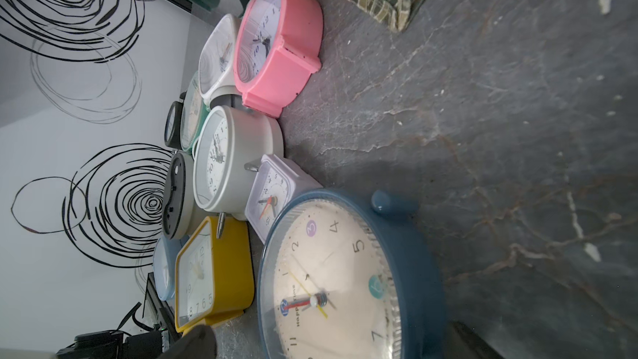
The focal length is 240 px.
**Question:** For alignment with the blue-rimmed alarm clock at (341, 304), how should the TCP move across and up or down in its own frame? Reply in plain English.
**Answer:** The in-plane displacement from the gripper axis to the blue-rimmed alarm clock at (341, 304) amounts to 6 millimetres to the right and 22 millimetres down.

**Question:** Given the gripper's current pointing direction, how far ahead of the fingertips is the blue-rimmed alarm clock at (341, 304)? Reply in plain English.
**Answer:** Along the tool axis, the blue-rimmed alarm clock at (341, 304) sits beyond the tool tip by 33 millimetres.

